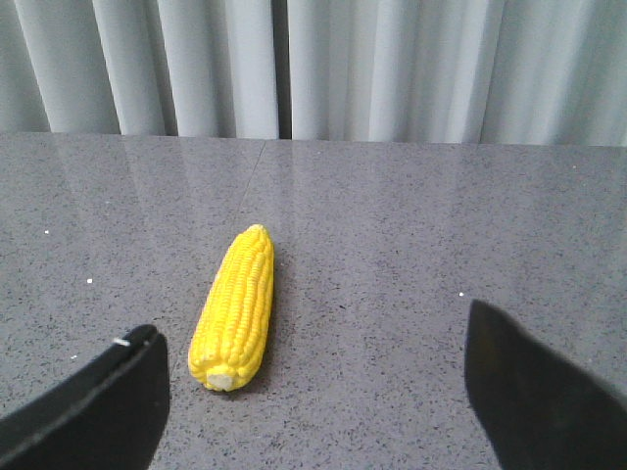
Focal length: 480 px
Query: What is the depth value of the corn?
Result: About 348 mm
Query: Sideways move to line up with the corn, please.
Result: Left by 58 mm
